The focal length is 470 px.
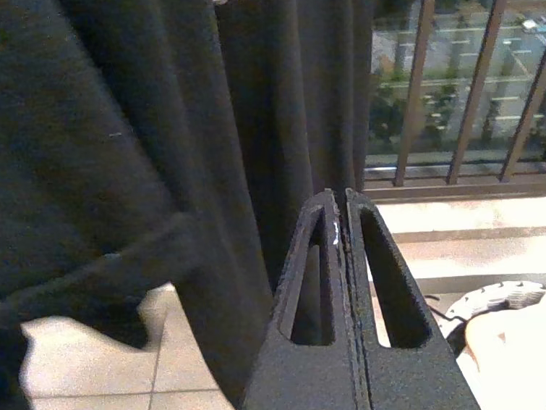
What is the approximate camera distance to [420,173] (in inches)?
45.13

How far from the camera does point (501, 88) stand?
99.0cm

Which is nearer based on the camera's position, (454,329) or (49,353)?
(454,329)

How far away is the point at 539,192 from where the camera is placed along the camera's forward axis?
112.5 centimetres

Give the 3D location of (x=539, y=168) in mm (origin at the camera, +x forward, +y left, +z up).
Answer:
(1130, -661, 91)

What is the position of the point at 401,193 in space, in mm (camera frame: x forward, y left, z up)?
(1140, -314, 28)

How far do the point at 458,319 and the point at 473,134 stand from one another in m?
0.46

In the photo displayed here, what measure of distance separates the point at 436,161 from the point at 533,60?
0.31 metres

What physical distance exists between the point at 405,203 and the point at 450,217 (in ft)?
0.37

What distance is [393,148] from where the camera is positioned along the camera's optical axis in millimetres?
1113

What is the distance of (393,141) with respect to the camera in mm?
1097

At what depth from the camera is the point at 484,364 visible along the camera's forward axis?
769 mm

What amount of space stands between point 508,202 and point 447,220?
0.17 m

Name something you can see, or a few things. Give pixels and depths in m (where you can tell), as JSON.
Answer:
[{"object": "black T-shirt", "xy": [50, 140]}, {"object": "tiled floor", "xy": [86, 364], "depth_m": 1.215}]

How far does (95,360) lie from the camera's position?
4.011 ft

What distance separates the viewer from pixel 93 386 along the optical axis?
1175mm
